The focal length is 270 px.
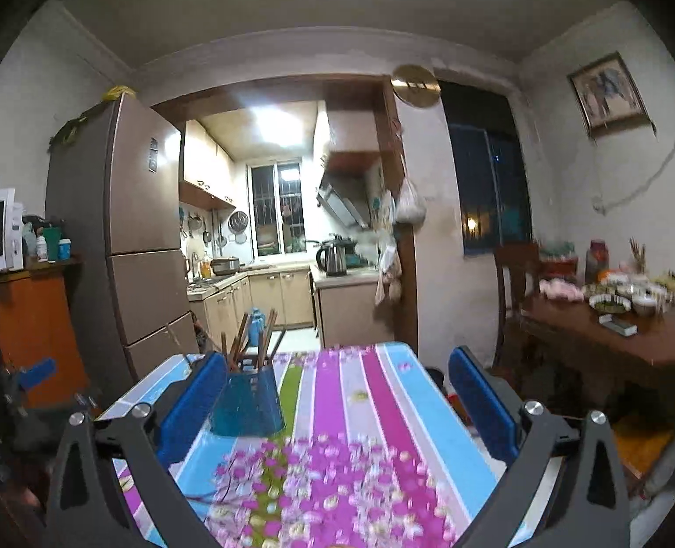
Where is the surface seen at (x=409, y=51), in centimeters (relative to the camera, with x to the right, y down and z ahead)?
(52.1, -163.1, 141.1)

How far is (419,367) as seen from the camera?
0.627 m

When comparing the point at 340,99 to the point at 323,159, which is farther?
the point at 323,159

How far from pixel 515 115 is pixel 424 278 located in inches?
69.11

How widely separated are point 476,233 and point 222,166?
2774 mm

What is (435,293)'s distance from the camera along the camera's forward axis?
160.1 centimetres

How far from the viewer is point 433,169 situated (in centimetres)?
152.5

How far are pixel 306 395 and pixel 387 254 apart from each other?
1236 mm

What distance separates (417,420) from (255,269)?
306.3cm

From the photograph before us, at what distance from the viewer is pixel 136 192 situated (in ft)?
2.881

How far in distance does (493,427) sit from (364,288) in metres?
1.763

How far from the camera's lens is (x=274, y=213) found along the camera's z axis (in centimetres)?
366.8

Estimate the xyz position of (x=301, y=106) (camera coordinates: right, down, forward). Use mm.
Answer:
(-336, -1578, 2169)

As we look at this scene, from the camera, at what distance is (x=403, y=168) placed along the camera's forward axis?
1495 mm

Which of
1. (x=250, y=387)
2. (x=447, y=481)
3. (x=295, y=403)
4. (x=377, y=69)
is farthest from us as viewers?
(x=377, y=69)

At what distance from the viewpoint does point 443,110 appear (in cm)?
149.8

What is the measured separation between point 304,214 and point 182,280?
8.594 feet

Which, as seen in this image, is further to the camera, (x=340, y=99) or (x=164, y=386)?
(x=340, y=99)

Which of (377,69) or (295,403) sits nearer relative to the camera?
(295,403)

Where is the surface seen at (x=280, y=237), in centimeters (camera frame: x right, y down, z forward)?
(-80.2, -51.8, 370.4)

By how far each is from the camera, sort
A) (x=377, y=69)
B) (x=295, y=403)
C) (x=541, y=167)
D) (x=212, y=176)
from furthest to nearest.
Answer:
(x=212, y=176), (x=541, y=167), (x=377, y=69), (x=295, y=403)

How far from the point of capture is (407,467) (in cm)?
31.4

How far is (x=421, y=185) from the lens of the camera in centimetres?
152.2
